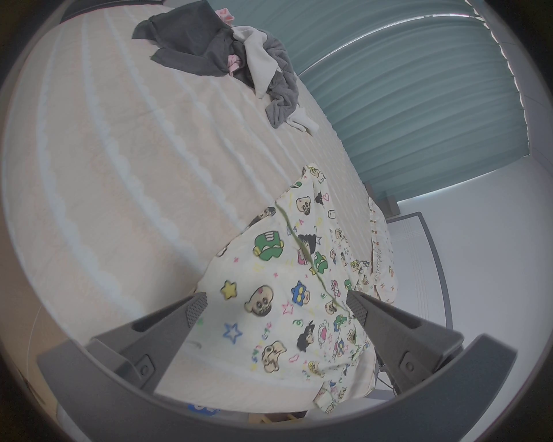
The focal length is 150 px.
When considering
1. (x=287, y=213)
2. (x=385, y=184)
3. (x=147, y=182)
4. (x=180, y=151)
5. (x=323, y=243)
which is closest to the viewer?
(x=147, y=182)

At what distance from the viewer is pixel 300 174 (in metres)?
0.354

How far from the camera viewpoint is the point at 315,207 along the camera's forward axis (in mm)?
344

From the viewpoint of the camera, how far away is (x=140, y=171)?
0.118 m

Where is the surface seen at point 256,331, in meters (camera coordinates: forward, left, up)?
(0.163, 0.024, -0.142)

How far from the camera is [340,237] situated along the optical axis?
42.8cm

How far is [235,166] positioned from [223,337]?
0.227 m

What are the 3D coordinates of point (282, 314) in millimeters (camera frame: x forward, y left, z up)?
(200, -10, -140)

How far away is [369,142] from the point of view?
119.2 centimetres

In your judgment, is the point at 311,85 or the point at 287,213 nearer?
the point at 287,213

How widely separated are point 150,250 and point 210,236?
66 millimetres

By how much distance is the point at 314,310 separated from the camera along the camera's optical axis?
25.5cm

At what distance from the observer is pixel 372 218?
936mm

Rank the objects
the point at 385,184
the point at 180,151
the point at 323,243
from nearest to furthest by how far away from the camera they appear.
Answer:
the point at 180,151, the point at 323,243, the point at 385,184

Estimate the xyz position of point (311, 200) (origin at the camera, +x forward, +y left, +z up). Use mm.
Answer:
(317, -79, 45)

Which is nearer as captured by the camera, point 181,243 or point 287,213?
point 181,243

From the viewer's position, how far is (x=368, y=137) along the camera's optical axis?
116.3 centimetres

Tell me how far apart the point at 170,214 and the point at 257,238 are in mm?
111

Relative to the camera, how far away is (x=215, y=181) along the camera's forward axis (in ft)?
0.603

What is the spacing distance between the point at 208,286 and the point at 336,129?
1.595 m

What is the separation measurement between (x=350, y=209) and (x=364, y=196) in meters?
0.554

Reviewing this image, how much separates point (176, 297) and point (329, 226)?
37.1 cm

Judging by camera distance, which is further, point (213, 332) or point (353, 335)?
point (353, 335)
